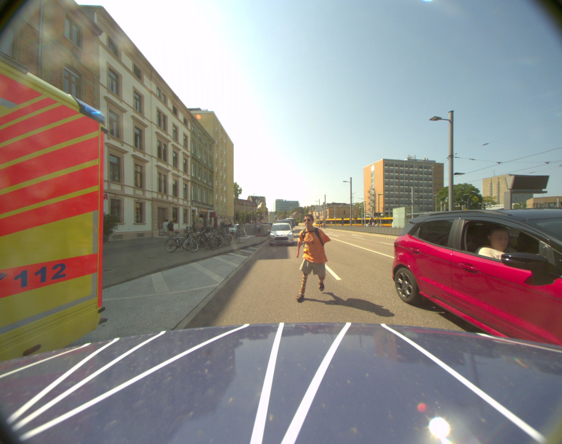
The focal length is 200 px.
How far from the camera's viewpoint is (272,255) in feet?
33.8

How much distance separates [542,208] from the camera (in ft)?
162

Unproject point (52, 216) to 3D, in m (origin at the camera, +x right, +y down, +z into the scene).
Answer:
(-1.97, -0.06, 1.69)

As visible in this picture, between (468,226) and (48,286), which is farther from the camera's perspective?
(468,226)

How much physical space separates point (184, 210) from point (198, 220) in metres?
3.80

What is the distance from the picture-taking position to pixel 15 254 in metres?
1.48

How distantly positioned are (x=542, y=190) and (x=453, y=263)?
42.8ft

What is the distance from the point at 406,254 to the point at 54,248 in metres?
4.51

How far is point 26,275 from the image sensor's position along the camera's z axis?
1.54 m

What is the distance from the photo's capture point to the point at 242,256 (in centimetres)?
1000

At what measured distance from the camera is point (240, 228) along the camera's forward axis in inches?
864

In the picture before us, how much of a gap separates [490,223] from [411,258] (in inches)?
42.0

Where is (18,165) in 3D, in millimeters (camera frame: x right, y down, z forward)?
(-1969, -434, 1473)

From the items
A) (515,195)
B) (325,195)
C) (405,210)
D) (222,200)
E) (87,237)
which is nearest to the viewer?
(87,237)

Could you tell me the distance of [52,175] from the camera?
1676 millimetres

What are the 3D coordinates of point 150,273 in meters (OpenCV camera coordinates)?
(-3.92, 1.47, 5.88)

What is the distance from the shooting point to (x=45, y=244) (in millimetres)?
1655

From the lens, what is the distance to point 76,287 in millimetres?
1901

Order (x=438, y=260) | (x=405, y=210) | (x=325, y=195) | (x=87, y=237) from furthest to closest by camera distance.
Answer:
(x=325, y=195), (x=405, y=210), (x=438, y=260), (x=87, y=237)

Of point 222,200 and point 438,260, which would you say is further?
point 222,200

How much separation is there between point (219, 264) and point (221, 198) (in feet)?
118

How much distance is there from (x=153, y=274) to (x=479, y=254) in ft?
23.2

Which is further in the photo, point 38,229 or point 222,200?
point 222,200
